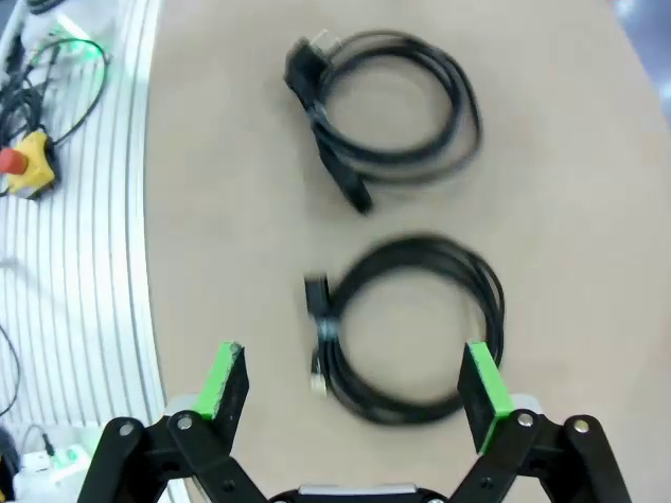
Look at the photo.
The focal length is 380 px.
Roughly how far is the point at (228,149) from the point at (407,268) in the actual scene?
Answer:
18.6 cm
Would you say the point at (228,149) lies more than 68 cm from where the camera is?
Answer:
no
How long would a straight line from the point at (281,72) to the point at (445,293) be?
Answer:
25.2 cm
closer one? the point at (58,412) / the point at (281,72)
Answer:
the point at (281,72)
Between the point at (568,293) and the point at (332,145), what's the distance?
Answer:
24.4 cm
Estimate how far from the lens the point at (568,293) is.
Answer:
29.9 cm
